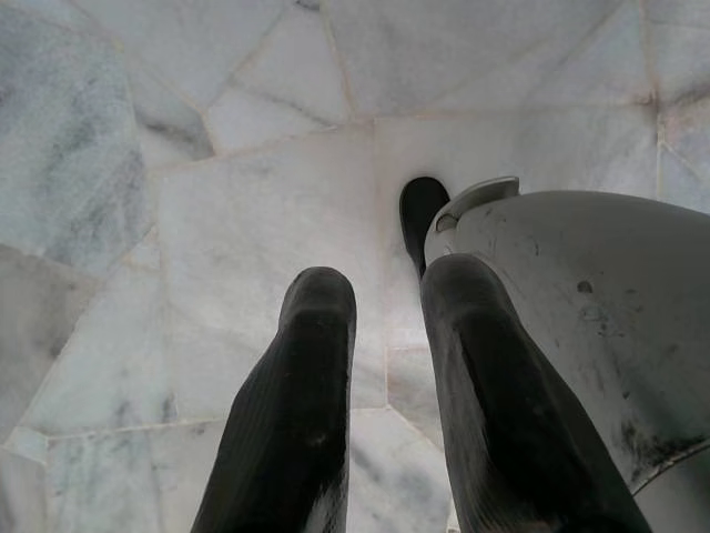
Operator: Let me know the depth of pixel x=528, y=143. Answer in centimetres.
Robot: about 59.8 cm
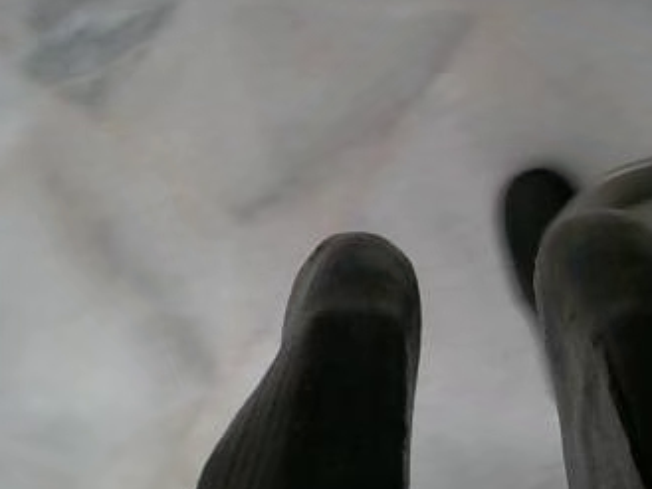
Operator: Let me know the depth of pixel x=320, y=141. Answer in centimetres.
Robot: about 63.4 cm
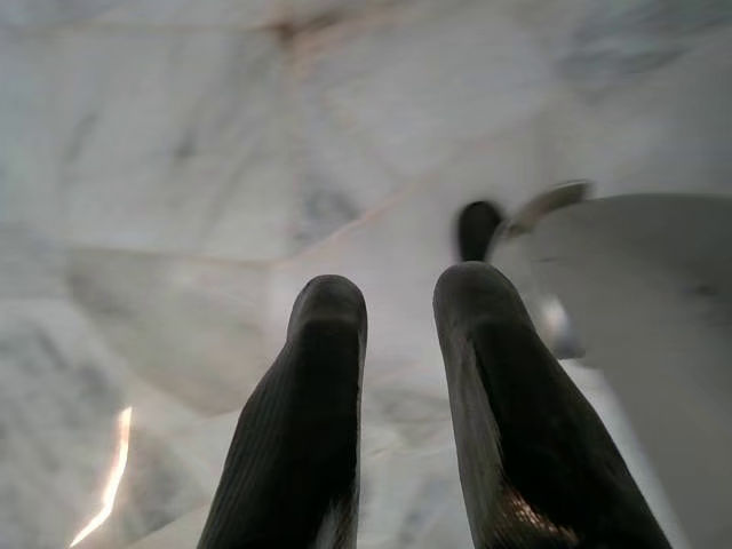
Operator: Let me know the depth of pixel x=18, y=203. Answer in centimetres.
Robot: about 82.8 cm
